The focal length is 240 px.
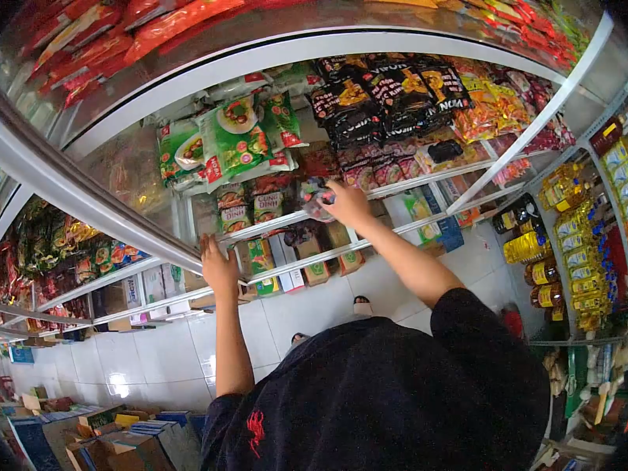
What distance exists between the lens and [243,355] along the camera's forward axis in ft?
1.286

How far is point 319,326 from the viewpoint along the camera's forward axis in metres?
1.243

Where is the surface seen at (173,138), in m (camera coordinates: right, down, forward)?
(-0.283, -0.197, 0.401)

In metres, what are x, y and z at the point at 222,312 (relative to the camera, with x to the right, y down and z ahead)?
(-0.173, 0.147, 0.418)

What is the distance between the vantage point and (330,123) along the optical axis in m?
0.463

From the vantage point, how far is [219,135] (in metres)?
0.381

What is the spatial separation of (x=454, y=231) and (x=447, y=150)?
73.6 centimetres

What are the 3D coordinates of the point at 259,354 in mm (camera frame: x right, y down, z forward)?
(-310, 683, 1241)

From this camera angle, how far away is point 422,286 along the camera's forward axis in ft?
1.155

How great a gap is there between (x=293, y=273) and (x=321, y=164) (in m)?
0.483

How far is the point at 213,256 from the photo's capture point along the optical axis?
17.52 inches

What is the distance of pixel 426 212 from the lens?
1.146 m

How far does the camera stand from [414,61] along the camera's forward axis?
45.1 cm

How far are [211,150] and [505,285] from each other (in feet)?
5.992

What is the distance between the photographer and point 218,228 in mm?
828

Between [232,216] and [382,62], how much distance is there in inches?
26.37
